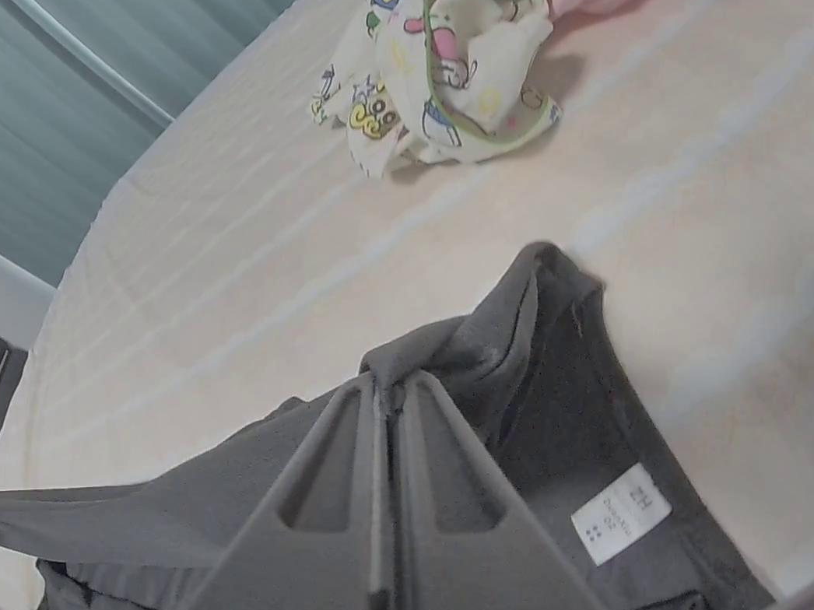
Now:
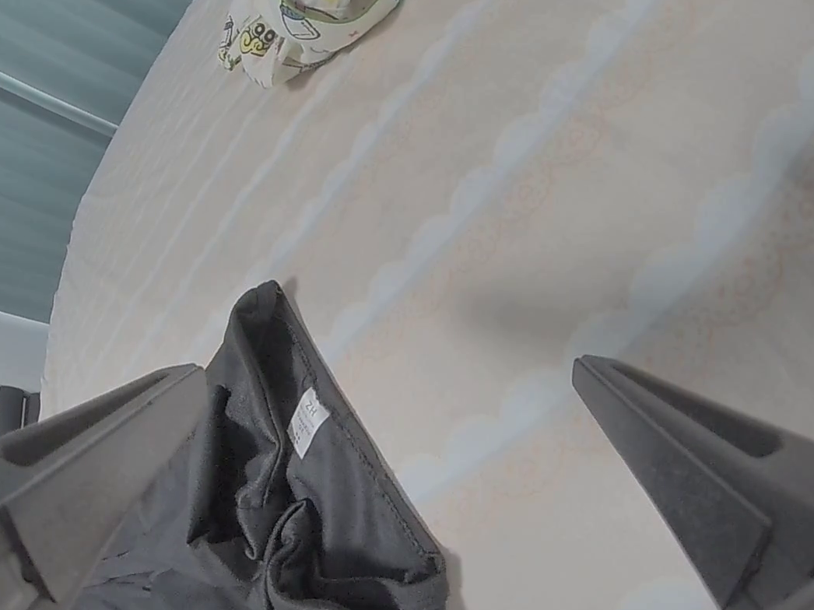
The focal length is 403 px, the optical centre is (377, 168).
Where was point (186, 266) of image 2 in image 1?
[224, 334]
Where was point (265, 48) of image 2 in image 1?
[382, 132]
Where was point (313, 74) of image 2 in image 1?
[425, 173]
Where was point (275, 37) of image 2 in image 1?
[397, 124]
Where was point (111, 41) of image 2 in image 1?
[187, 35]
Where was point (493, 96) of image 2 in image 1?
[678, 308]
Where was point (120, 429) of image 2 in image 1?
on the gripper
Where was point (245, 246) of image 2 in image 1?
[307, 354]
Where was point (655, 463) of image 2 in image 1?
on the gripper
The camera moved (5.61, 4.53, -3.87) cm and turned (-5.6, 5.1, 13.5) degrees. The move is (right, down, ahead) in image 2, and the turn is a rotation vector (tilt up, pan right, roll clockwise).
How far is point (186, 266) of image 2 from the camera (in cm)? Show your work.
Match in image 1: (224, 334)
Lens distortion: too large to triangulate
Depth ≈ 34.7 cm
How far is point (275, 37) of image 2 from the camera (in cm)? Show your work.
Match in image 1: (397, 124)
Lens distortion: small
Corrected for the turn = (397, 124) rotated by (5.6, -5.1, -13.5) degrees = (346, 85)
Parallax in x = 346 - 275 = 71 px
Pixels from centre = 346 - 377 = -31 px
Depth = (focal length · move right - pixels from centre · move ahead) / parallax = (403 · 5.61 - (-31) · (-3.87)) / 71 = (2260.83 - 119.97) / 71 = 2140.86 / 71 = 30.2 cm
